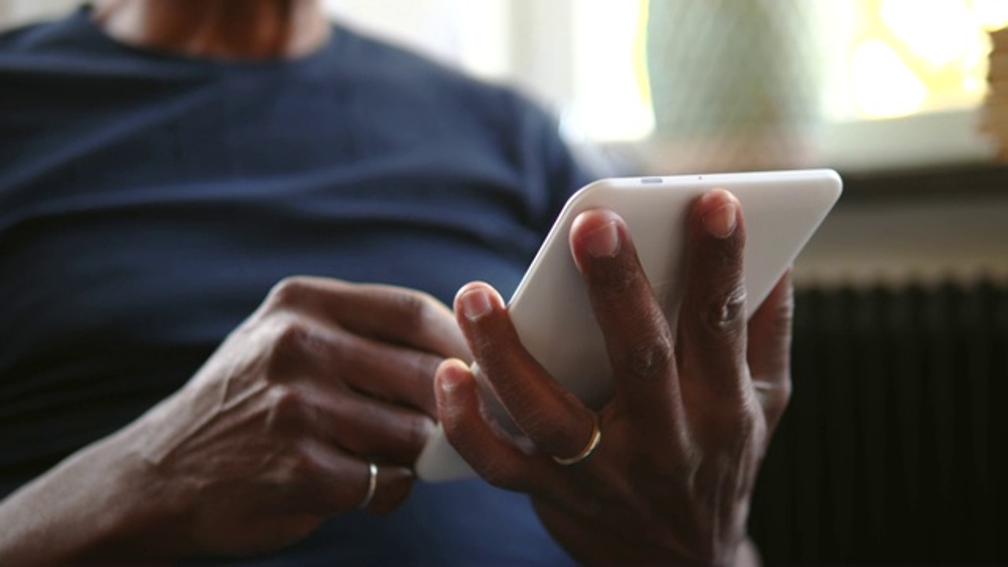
- Checking: how far is the white tablet from my camera right now? No need to be exact. Spell it out.
- fifty-three centimetres
- Give an estimate of the distance between the white tablet at 662,262 and point 304,311. No need to be exact. Spell it out.
- sixteen centimetres
- Point 98,345 to point 763,229, how far? No need to be exact. Spell it out.
- thirty-three centimetres
- I wonder if point 763,229 is further away from the camera than point 37,251. (Y/N)
- N
- Which is closest to the camera between point 98,345 and point 304,311?
- point 304,311
